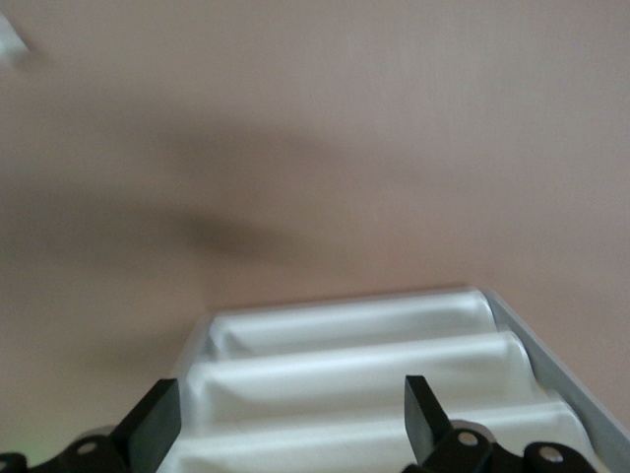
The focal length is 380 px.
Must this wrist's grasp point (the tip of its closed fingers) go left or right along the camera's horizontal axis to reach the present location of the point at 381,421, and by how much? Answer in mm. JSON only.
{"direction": "right", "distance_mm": 50}

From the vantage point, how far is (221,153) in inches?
12.61

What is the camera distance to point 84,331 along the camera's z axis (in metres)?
0.379

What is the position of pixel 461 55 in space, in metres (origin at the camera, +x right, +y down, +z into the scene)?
(0.113, -0.146, 0.298)

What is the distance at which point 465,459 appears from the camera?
3.77 inches

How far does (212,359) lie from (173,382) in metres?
0.195

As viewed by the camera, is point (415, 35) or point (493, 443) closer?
point (493, 443)

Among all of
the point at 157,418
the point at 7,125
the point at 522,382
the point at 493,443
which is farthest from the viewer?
the point at 7,125

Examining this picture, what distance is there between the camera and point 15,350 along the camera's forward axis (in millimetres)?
385

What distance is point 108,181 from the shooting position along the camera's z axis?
0.326 meters

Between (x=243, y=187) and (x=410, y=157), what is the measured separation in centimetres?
14.6

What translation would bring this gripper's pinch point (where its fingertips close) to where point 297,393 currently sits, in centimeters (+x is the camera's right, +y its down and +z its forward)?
(-0.6, 6.0, 14.0)

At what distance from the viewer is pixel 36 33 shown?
28.3cm

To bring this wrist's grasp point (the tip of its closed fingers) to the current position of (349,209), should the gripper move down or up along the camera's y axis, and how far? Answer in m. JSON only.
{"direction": "up", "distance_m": 0.090}

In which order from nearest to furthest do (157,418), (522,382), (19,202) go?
1. (157,418)
2. (522,382)
3. (19,202)

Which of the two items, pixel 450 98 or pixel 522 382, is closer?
pixel 522 382

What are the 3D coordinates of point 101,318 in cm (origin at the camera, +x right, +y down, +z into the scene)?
(-21.4, 7.7, 37.5)

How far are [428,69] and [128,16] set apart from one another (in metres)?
0.232

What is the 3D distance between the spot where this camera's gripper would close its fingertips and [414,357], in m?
0.160

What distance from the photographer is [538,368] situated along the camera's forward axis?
10.65 inches

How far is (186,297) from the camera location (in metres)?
0.369

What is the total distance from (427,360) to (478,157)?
0.579 ft

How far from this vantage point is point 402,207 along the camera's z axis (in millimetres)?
342

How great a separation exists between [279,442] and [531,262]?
0.284 metres

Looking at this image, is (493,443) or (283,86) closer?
(493,443)

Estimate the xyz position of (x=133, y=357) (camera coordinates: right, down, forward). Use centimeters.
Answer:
(-19.1, 12.0, 39.2)

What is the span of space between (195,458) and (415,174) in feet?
0.889
